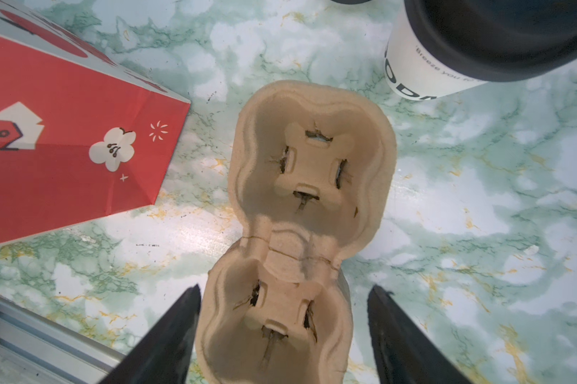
If the two objects were slid sideways until they lined up along the camera's line of sight, which would be blocked from view, the lid at (515, 9) or the cup at (414, 65)?
A: the cup
B: the lid
Answer:
A: the cup
A rangefinder aimed at the cup at (414, 65) accidentally measured the lid at (515, 9) instead. Is the resulting reading for the cup at (414, 65) too low or too high?
A: too low
B: too high
Answer:
A: too low
To hold on to the lid at (515, 9) with a single half-width crop, which side should I cut away, left or right?
A: left
B: right
Answer:
A: left
